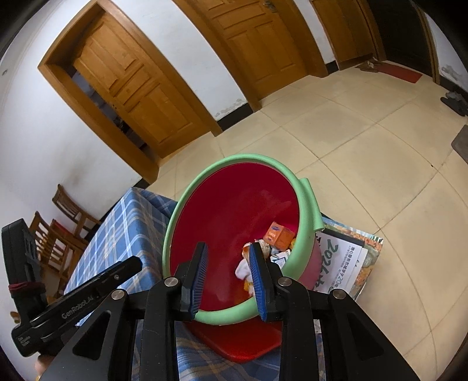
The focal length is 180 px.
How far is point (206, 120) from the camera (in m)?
1.581
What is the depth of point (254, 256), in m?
0.103
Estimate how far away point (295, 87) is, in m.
1.528
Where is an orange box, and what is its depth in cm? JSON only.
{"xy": [278, 236], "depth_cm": 39.0}
